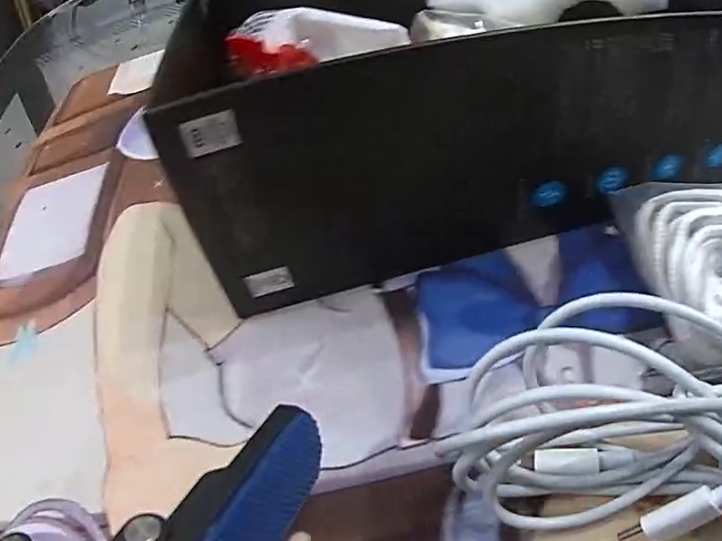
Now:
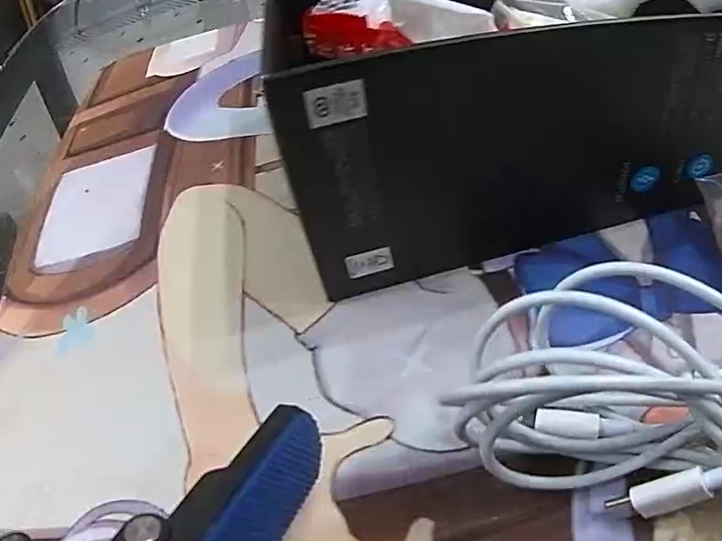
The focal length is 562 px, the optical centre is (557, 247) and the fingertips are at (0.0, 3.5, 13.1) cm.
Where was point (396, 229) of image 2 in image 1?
[294, 250]
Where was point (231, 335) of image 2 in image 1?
[151, 349]
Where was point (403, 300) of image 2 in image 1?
[304, 317]
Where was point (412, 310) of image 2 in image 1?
[311, 327]
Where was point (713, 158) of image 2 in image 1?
[626, 170]
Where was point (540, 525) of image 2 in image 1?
out of view
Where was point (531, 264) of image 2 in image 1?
[431, 283]
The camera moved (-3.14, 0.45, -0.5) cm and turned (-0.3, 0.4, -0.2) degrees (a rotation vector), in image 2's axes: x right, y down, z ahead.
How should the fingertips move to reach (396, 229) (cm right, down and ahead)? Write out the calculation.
Match in image 1: (294, 250)
Lens distortion: too large to triangulate
Estimated depth ≈ 14.7 cm
Right of the camera = (x - centre x) · depth / focal length = (396 - 557) · 14.7 / 562 = -4.2 cm
Down from the camera = (y - centre y) · depth / focal length = (229 - 247) · 14.7 / 562 = -0.5 cm
From the fingertips = (right, down, depth) - fingertips = (-4.2, -0.5, 14.7) - (0.0, 3.5, 13.1) = (-4.2, -4.0, 1.6) cm
Would closing now pinch that exact spot? no
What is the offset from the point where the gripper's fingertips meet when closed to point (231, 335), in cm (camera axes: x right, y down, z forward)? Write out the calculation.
Match in image 1: (151, 349)
Lens distortion: too large to triangulate
Estimated depth ≈ 14.4 cm
Right of the camera ≈ -9.6 cm
Down from the camera ≈ 2.6 cm
From the fingertips = (right, down, depth) - fingertips = (-9.6, 2.6, 14.4) - (0.0, 3.5, 13.1) = (-9.6, -0.9, 1.3) cm
Would closing now pinch that exact spot? no
